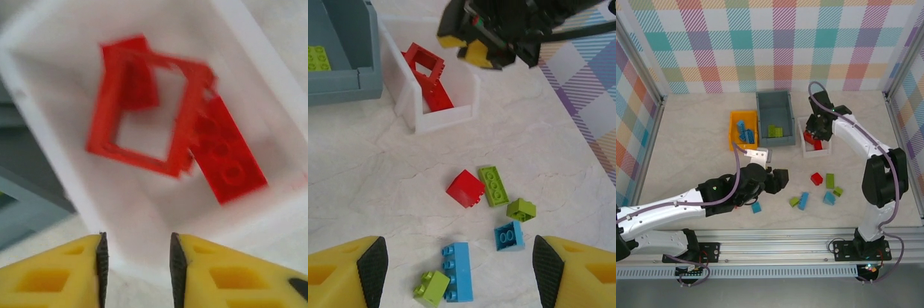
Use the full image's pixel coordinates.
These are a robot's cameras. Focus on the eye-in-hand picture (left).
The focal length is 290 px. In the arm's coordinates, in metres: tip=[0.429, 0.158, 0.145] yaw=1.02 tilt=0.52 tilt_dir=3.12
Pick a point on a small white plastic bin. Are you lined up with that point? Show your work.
Small white plastic bin: at (275, 89)
Where the gripper would land: (185, 183)
Error right in the image ≈ 0.048 m
Error up in the image ≈ 0.054 m
Image right, in the arm's axes = (cos(yaw), sin(yaw)) = (cos(1.02), sin(1.02)) = (0.523, 0.852)
Image up, in the arm's axes = (-sin(yaw), cos(yaw)) = (-0.852, 0.523)
Move = error right * image right + error up * image up = 0.048 * (0.523, 0.852) + 0.054 * (-0.852, 0.523) = (-0.021, 0.069) m
New position = tip + move = (0.429, 0.158) + (-0.021, 0.069) = (0.408, 0.227) m
Distance to move = sqrt((-0.021)^2 + 0.069^2) = 0.072 m
Lined up (within 0.02 m)? 0.072 >= 0.02, so no
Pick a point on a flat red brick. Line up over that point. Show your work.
Flat red brick: at (227, 156)
Where the gripper would land: (185, 183)
Error right in the image ≈ 0.029 m
Error up in the image ≈ 0.021 m
Image right, in the arm's axes = (cos(yaw), sin(yaw)) = (cos(1.02), sin(1.02)) = (0.523, 0.852)
Image up, in the arm's axes = (-sin(yaw), cos(yaw)) = (-0.852, 0.523)
Move = error right * image right + error up * image up = 0.029 * (0.523, 0.852) + 0.021 * (-0.852, 0.523) = (-0.003, 0.036) m
New position = tip + move = (0.429, 0.158) + (-0.003, 0.036) = (0.426, 0.194) m
Distance to move = sqrt((-0.003)^2 + 0.036^2) = 0.036 m
Lined up before moving (within 0.02 m)? 0.036 >= 0.02, so no
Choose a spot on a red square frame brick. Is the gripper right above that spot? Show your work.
Red square frame brick: at (145, 108)
Where the gripper would land: (185, 183)
Error right in the image ≈ -0.025 m
Error up in the image ≈ 0.054 m
Image right, in the arm's axes = (cos(yaw), sin(yaw)) = (cos(1.02), sin(1.02)) = (0.523, 0.852)
Image up, in the arm's axes = (-sin(yaw), cos(yaw)) = (-0.852, 0.523)
Move = error right * image right + error up * image up = -0.025 * (0.523, 0.852) + 0.054 * (-0.852, 0.523) = (-0.059, 0.007) m
New position = tip + move = (0.429, 0.158) + (-0.059, 0.007) = (0.370, 0.165) m
Distance to move = sqrt((-0.059)^2 + 0.007^2) = 0.059 m
Lined up (within 0.02 m)? 0.059 >= 0.02, so no
